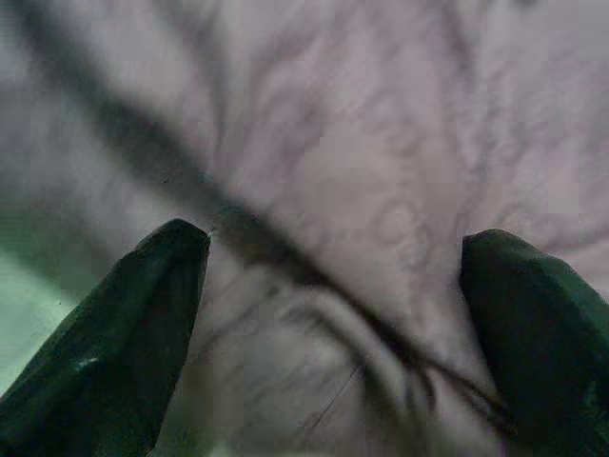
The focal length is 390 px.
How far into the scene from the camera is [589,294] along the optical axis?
67mm

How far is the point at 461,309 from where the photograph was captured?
0.086 meters

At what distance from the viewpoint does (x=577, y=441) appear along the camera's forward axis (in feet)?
0.203

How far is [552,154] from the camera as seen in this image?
0.114 metres

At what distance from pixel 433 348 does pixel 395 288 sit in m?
0.016

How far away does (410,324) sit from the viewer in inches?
3.20

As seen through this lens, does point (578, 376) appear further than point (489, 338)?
No

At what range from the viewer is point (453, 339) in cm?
8.3

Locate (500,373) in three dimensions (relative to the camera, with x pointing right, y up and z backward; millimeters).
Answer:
(41, -31, -82)

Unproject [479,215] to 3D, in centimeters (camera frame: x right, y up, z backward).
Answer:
(4.8, 0.3, -10.8)

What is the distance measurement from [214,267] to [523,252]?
7.2cm

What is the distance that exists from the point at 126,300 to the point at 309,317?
0.134 feet

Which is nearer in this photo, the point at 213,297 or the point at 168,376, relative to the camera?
the point at 168,376

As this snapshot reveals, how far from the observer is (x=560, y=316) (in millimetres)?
64

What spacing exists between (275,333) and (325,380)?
0.053ft

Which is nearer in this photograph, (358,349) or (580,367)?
(580,367)

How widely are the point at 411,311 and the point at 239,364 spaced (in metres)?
0.045

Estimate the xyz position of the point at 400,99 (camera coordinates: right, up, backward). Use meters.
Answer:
(0.025, 0.034, -0.104)

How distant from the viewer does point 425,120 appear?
0.106 metres

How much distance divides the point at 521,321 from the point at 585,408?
0.058 feet

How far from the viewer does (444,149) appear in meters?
0.107
